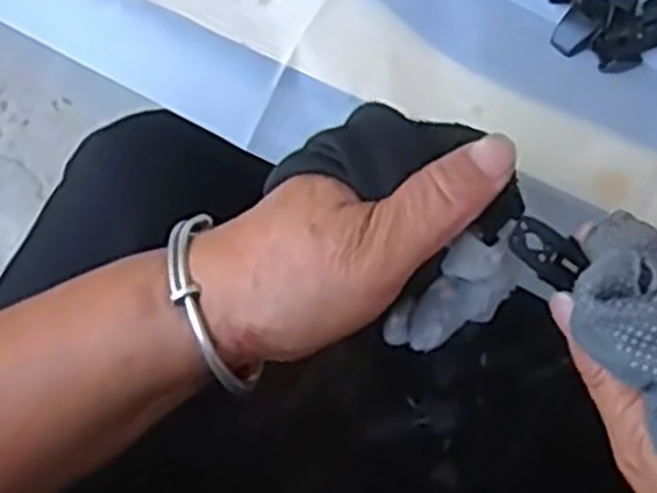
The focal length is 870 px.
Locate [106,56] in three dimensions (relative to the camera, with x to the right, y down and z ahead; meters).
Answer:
(-0.105, -0.094, 0.445)

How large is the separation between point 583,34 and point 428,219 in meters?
0.18

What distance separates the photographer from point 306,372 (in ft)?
1.93

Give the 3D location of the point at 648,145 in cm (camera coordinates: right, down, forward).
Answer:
(14.3, -4.4, 37.2)

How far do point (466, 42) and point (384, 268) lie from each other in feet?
0.57

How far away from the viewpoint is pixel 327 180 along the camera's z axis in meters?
0.28

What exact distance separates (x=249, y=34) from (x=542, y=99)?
0.473 feet

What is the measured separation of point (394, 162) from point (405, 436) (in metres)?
0.30

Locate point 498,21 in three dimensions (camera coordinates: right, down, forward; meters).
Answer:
(0.080, -0.108, 0.403)

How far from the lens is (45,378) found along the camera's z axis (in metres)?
0.29

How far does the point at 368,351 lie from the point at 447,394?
2.41 inches

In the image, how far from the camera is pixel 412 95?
0.40 m

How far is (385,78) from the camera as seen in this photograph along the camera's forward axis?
0.40m

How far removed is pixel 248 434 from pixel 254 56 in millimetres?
260

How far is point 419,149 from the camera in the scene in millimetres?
288

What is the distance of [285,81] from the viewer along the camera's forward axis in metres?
0.42

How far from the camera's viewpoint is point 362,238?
270 mm

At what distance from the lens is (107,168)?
1.629 feet
